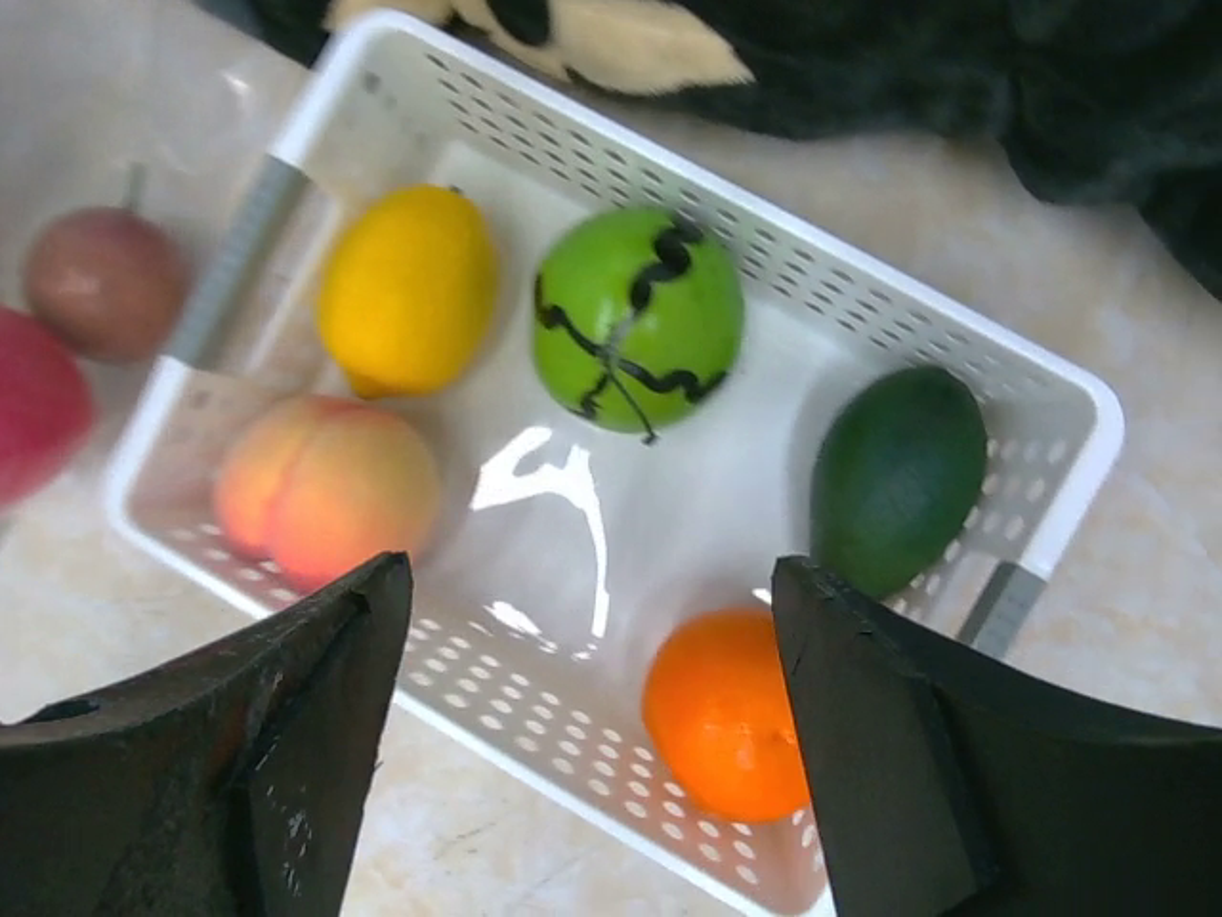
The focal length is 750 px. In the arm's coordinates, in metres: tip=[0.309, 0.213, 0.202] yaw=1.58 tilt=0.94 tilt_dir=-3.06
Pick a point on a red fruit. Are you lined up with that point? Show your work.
Red fruit: pixel (48, 411)
Going straight down, the gripper lands at: (634, 535)
Gap right in the image ≈ -0.215 m
Gap up in the image ≈ 0.046 m
Image right, in the arm's axes = (cos(yaw), sin(yaw)) = (cos(1.58), sin(1.58)) = (-0.009, 1.000)
Image up, in the arm's axes = (-sin(yaw), cos(yaw)) = (-1.000, -0.009)
Move = gap right × image right + gap up × image up = -0.215 × (-0.009, 1.000) + 0.046 × (-1.000, -0.009) = (-0.044, -0.215) m
Target = tip + move = (0.309, 0.213) + (-0.044, -0.215) = (0.265, -0.002) m
Distance to move = √((-0.044)² + (-0.215)²) = 0.219 m
Lined up (within 0.02 m)? 0.219 ≥ 0.02, so no
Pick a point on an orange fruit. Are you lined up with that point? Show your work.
Orange fruit: pixel (715, 702)
Going straight down, the gripper lands at: (634, 535)
Gap right in the image ≈ 0.031 m
Gap up in the image ≈ -0.055 m
Image right, in the arm's axes = (cos(yaw), sin(yaw)) = (cos(1.58), sin(1.58)) = (-0.009, 1.000)
Image up, in the arm's axes = (-sin(yaw), cos(yaw)) = (-1.000, -0.009)
Move = gap right × image right + gap up × image up = 0.031 × (-0.009, 1.000) + (-0.055) × (-1.000, -0.009) = (0.055, 0.031) m
Target = tip + move = (0.309, 0.213) + (0.055, 0.031) = (0.364, 0.244) m
Distance to move = √(0.055² + 0.031²) = 0.063 m
Lined up (within 0.02 m)? 0.063 ≥ 0.02, so no
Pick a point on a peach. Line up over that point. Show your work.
Peach: pixel (329, 486)
Going straight down, the gripper lands at: (634, 535)
Gap right in the image ≈ -0.105 m
Gap up in the image ≈ 0.019 m
Image right, in the arm's axes = (cos(yaw), sin(yaw)) = (cos(1.58), sin(1.58)) = (-0.009, 1.000)
Image up, in the arm's axes = (-sin(yaw), cos(yaw)) = (-1.000, -0.009)
Move = gap right × image right + gap up × image up = -0.105 × (-0.009, 1.000) + 0.019 × (-1.000, -0.009) = (-0.018, -0.105) m
Target = tip + move = (0.309, 0.213) + (-0.018, -0.105) = (0.291, 0.108) m
Distance to move = √((-0.018)² + (-0.105)²) = 0.107 m
Lined up before the move (within 0.02 m)? 0.107 ≥ 0.02, so no
